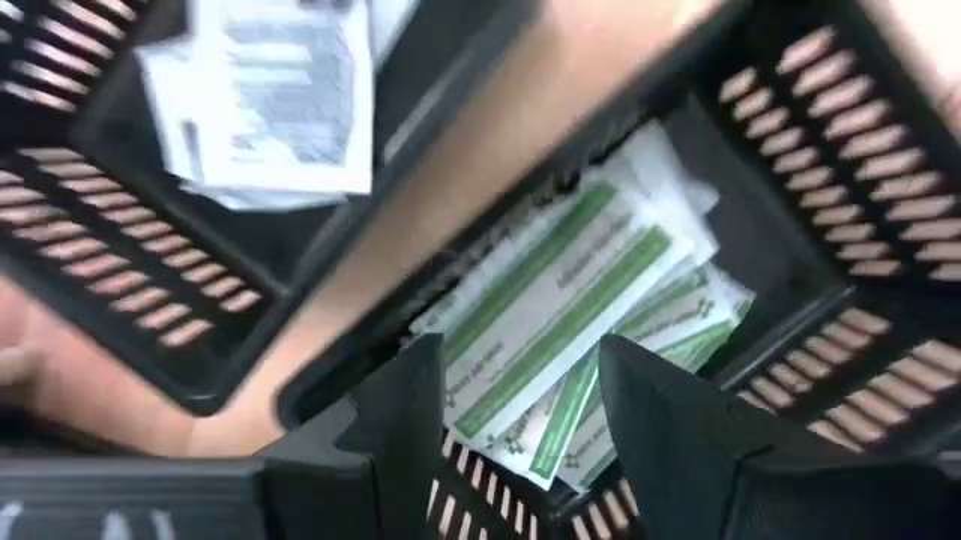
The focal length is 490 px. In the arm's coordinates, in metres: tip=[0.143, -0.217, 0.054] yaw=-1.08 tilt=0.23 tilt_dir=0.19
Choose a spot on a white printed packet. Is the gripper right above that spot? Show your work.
White printed packet: pixel (556, 299)
Spot straight below the gripper: (508, 320)
Error right in the image ~ 0.015 m
Error up in the image ~ 0.007 m
Image right, in the arm's axes = (cos(yaw), sin(yaw)) = (cos(-1.08), sin(-1.08)) = (0.471, -0.882)
Image up, in the arm's axes = (-sin(yaw), cos(yaw)) = (0.882, 0.471)
Move = error right * image right + error up * image up = 0.015 * (0.471, -0.882) + 0.007 * (0.882, 0.471) = (0.013, -0.010) m
Target = tip + move = (0.143, -0.217) + (0.013, -0.010) = (0.156, -0.227) m
Distance to move = sqrt(0.013**2 + (-0.010)**2) = 0.016 m
Lined up (within 0.02 m)? 0.016 < 0.02, so yes
